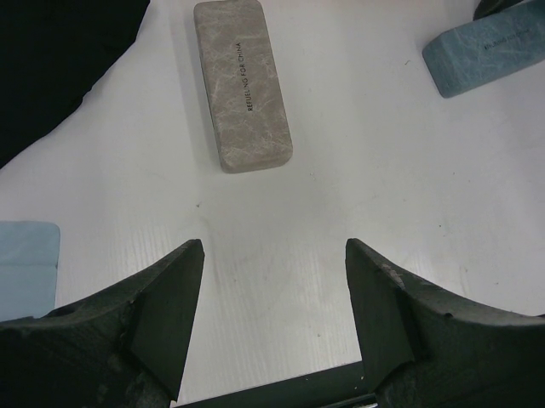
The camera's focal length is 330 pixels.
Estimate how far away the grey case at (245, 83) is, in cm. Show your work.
Real span ≈ 6.6 cm
Edge pixels: (207, 91), (277, 77)
Span in the image = √((277 - 207)² + (91 - 77)²) = 71 px
Depth = focal length × real span / span in the image = 330 × 6.6 / 71 = 30.7 cm
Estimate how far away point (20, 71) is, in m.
0.27
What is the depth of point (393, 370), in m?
0.09
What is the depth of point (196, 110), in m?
0.32
